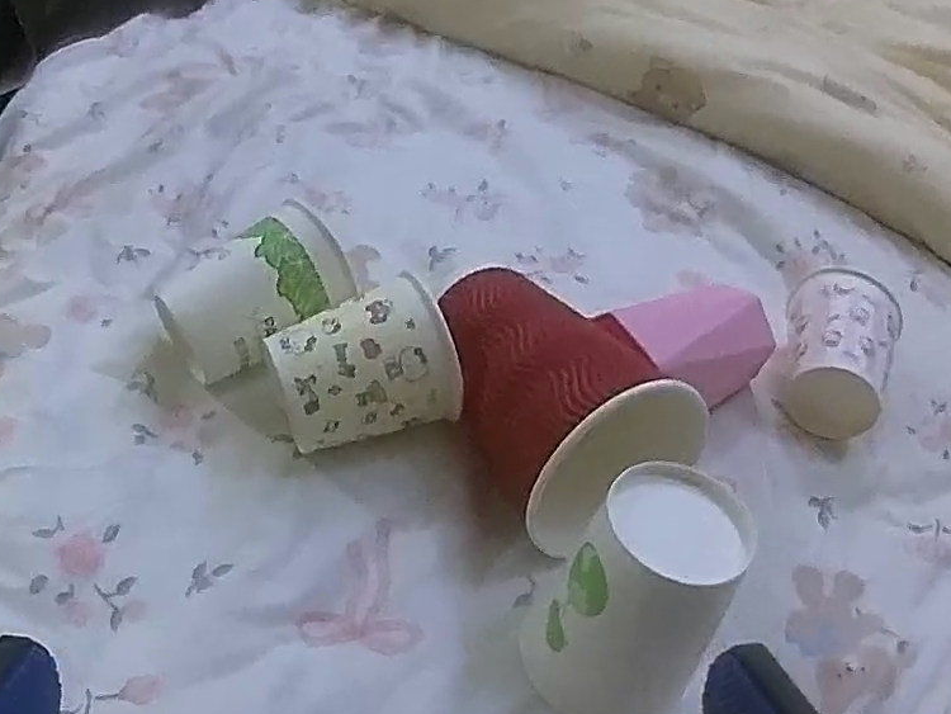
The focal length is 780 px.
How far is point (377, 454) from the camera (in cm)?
34.5
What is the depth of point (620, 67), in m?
0.575
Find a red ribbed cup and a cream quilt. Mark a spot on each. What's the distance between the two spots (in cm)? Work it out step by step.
Red ribbed cup: at (539, 364), depth ≈ 29.7 cm
Cream quilt: at (913, 77), depth ≈ 56.4 cm
Difference across the image ≈ 54.6 cm
Depth difference = 56.4 - 29.7 = 26.7 cm
Distance = sqrt(difference across the image^2 + depth difference^2) = sqrt(54.6^2 + 26.7^2) = 60.8 cm
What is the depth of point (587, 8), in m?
0.591
